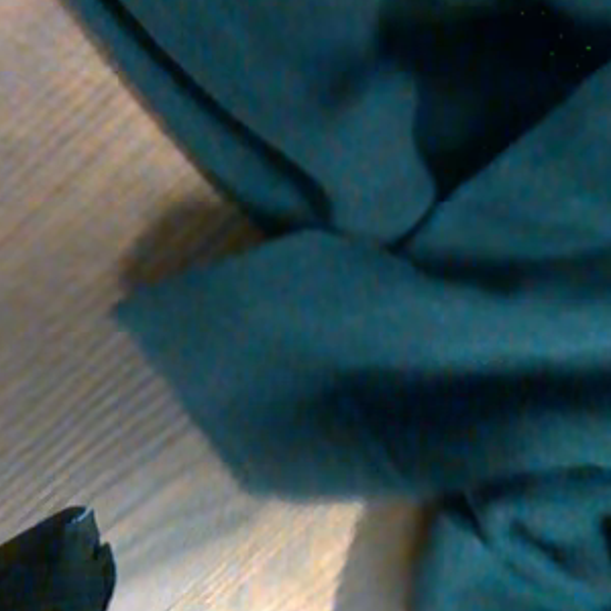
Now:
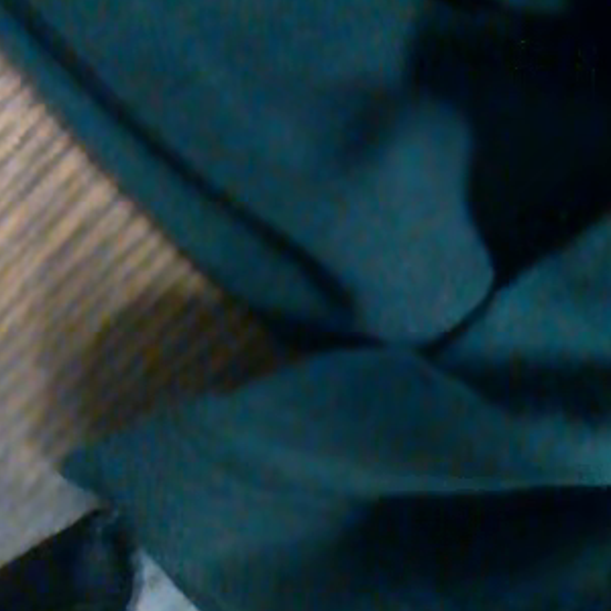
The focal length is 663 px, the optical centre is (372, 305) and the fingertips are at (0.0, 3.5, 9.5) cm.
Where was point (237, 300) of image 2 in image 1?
[245, 212]
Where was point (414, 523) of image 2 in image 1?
[366, 373]
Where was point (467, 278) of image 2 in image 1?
[415, 194]
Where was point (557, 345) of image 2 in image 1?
[481, 243]
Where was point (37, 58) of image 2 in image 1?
[112, 29]
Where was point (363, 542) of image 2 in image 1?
[325, 387]
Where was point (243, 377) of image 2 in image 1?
[250, 247]
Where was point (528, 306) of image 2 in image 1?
[459, 213]
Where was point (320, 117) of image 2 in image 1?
[312, 72]
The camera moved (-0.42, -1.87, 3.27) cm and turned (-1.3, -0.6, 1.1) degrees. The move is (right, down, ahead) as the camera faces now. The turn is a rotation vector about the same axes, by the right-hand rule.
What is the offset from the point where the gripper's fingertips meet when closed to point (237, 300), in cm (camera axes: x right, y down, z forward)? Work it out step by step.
Match in image 1: (245, 212)
Lens distortion: small
With the camera's turn undone = (245, 212) rotated by (1.3, 0.6, -1.1) degrees = (250, 199)
Shift in y = 199 − 300 = -101 px
Pixels from centre = 199 − 305 = -106 px
Depth = (focal length × move down − pixels from centre × move ahead) ÷ shift = (663 × (-1.87) − (-106) × 3.27) ÷ (-101) = (-1239.81 − (-346.62)) ÷ (-101) = -893.19 ÷ (-101) = 8.8 cm
Right of the camera = (x − centre x) × depth ÷ focal length = (237 − 372) × 8.8 ÷ 663 = -1.8 cm
Down from the camera = (y − centre y) × depth ÷ focal length = (300 − 305) × 8.8 ÷ 663 = -0.1 cm
Offset = (right, down, depth) − fingertips = (-1.8, -0.1, 8.8) − (0.0, 3.5, 9.5) = (-1.8, -3.6, -0.7) cm
Between the fingers? no
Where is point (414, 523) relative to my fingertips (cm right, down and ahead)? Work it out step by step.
Match in image 1: (366, 373)
Lens distortion: small
With the camera's turn undone = (366, 373) rotated by (1.3, 0.6, -1.1) degrees = (374, 358)
Shift in y = 358 − 523 = -165 px
Pixels from centre = 358 − 305 = 53 px
Depth = (focal length × move down − pixels from centre × move ahead) ÷ shift = (663 × (-1.87) − 53 × 3.27) ÷ (-165) = (-1239.81 − 173.31) ÷ (-165) = -1413.12 ÷ (-165) = 8.6 cm
Right of the camera = (x − centre x) × depth ÷ focal length = (414 − 372) × 8.6 ÷ 663 = 0.5 cm
Down from the camera = (y − centre y) × depth ÷ focal length = (523 − 305) × 8.6 ÷ 663 = 2.8 cm
Offset = (right, down, depth) − fingertips = (0.5, 2.8, 8.6) − (0.0, 3.5, 9.5) = (0.5, -0.7, -0.9) cm
Between the fingers? yes
